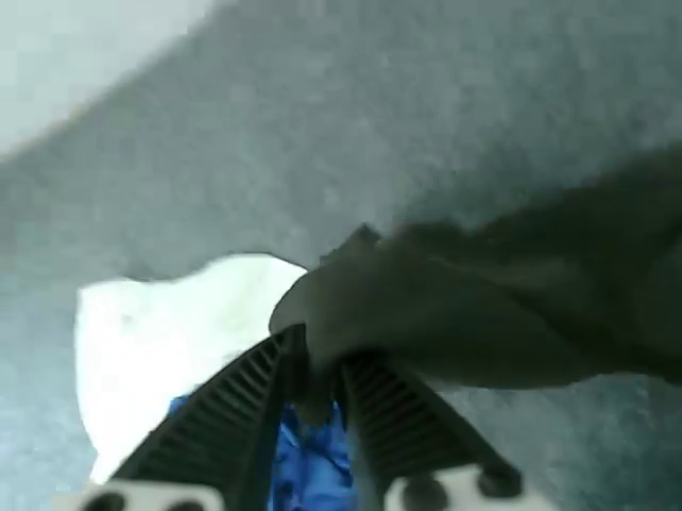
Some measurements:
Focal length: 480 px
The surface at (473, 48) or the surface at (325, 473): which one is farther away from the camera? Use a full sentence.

Between the surface at (473, 48) and the surface at (325, 473), the one lying at greater depth is the surface at (473, 48).

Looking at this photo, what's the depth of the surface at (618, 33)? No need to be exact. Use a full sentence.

In camera coordinates, the surface at (618, 33) has a depth of 30 cm.

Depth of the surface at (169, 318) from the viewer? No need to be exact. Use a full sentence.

Judging by eye, the surface at (169, 318) is 37 cm from the camera.

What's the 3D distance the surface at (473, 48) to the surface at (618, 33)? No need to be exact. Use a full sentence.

The actual distance between the surface at (473, 48) and the surface at (618, 33) is close to 9 cm.

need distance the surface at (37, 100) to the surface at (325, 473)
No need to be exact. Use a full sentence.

The estimated distance from the surface at (325, 473) to the surface at (37, 100) is 44 cm.

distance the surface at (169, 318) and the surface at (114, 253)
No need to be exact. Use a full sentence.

Measured point to point, the surface at (169, 318) and the surface at (114, 253) are 10 cm apart.

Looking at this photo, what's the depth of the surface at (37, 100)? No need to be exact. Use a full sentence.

The camera sees the surface at (37, 100) at a depth of 47 cm.

